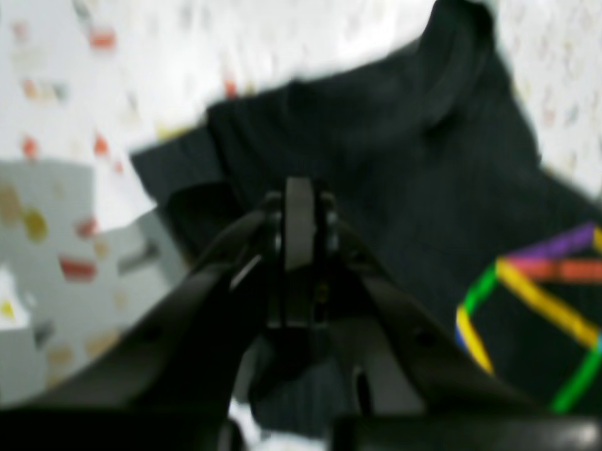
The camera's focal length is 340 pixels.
The distance from the camera to the T-shirt @ 391,157 is 7 inches.
The range offset of the spot at 28,108 beyond the spot at 107,396 is 4 inches.
The segment joining the T-shirt @ 391,157 and the spot at 28,108 has a length of 7 inches.
Measured from the camera, the farther of the spot at 557,116 and the spot at 237,64 is the spot at 557,116.
The range from the camera to the spot at 592,181 is 9 inches.
As the crow flies, the spot at 237,64 to the spot at 107,396 is 7 inches.
The spot at 461,25 is at a depth of 9 inches.
Looking through the camera, the spot at 406,47 is about 8 inches away.
